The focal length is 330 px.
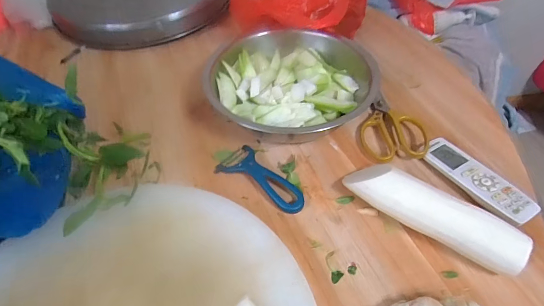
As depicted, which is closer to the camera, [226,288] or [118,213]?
[226,288]

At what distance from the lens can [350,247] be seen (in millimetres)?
416

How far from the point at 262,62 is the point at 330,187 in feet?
0.849

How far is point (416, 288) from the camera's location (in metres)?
0.381

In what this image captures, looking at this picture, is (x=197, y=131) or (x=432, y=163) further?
(x=197, y=131)

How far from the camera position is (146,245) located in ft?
1.268

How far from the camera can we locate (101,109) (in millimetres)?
580

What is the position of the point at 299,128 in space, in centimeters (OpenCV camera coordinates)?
(3.9, -3.6, 47.8)

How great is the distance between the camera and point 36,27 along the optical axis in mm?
759

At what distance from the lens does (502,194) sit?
1.405 ft

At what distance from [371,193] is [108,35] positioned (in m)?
0.663

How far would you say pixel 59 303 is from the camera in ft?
1.140

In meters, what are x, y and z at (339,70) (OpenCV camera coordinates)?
(0.123, -0.151, 0.604)

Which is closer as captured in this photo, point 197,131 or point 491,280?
point 491,280

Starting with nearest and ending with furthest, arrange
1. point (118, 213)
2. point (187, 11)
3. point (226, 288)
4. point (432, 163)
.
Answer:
point (226, 288)
point (118, 213)
point (432, 163)
point (187, 11)

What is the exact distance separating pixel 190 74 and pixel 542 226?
60.5 centimetres

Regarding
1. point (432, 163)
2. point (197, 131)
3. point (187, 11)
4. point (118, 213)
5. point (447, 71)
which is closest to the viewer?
point (118, 213)

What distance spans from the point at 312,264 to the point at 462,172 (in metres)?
0.248

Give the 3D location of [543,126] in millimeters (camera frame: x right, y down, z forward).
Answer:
(1234, -118, 1497)

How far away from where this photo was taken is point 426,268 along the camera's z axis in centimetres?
39.5

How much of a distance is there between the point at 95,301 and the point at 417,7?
93.2cm

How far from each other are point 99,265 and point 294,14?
50.8 centimetres

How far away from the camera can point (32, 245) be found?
381 millimetres
